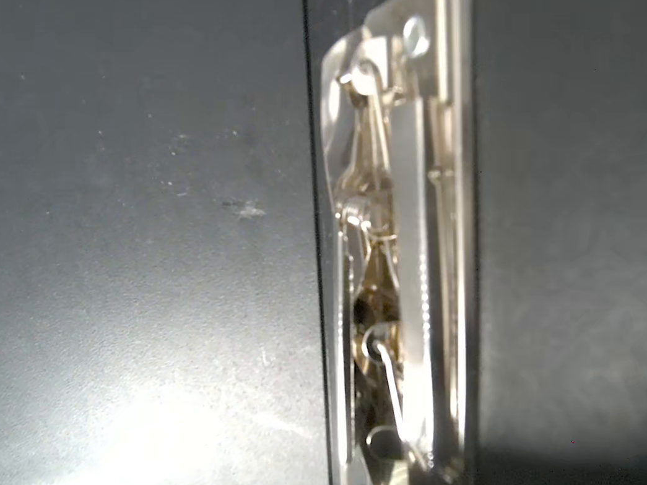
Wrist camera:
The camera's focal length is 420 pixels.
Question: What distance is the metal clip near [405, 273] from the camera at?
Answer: 7.7 cm.

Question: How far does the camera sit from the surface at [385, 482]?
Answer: 9.1 cm.

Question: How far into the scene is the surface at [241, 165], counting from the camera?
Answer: 10.9 cm.

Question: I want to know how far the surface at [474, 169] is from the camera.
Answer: 6.6 cm.

